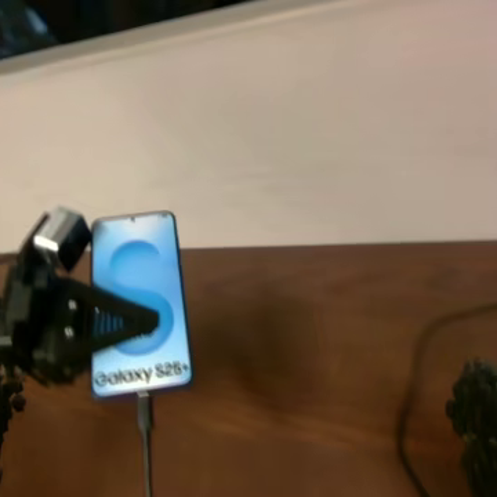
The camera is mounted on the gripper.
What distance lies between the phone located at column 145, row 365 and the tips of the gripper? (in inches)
approx. 9.7 inches
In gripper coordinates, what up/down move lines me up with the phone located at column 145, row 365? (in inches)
5.7 inches down
